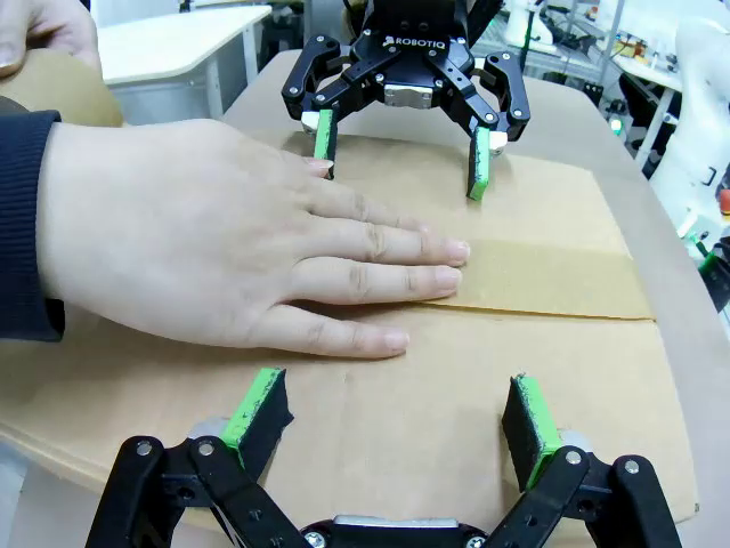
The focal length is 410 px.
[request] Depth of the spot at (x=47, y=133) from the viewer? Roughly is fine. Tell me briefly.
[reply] 4 inches from the camera.
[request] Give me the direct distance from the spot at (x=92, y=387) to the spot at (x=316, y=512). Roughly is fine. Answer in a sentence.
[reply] The distance is about 4 inches.
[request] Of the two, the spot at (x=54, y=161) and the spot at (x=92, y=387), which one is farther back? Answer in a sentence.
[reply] The spot at (x=92, y=387) sits farther back.
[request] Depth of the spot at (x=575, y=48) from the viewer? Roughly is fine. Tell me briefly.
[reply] About 55 inches from the camera.
